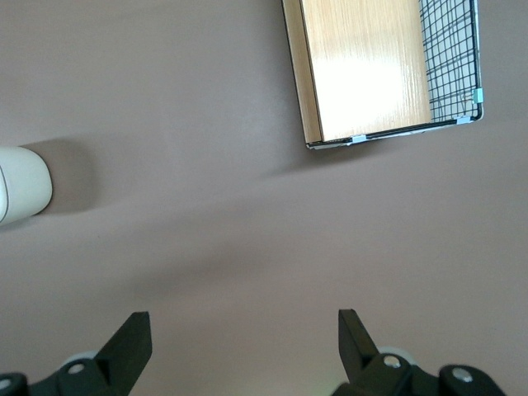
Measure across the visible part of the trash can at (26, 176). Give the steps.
Real size ~ 11.9 cm
Edge pixels: (26, 148), (26, 218)
Size in the image = 218 - 148 = 70 px
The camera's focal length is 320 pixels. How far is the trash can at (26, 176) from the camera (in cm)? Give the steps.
Depth = focal length * real size / size in the image = 320 * 11.9 / 70 = 54.4 cm
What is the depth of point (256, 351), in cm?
65.5
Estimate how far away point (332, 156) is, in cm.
60.8
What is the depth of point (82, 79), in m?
0.57
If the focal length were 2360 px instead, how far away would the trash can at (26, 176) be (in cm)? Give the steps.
Depth = focal length * real size / size in the image = 2360 * 11.9 / 70 = 401.2 cm
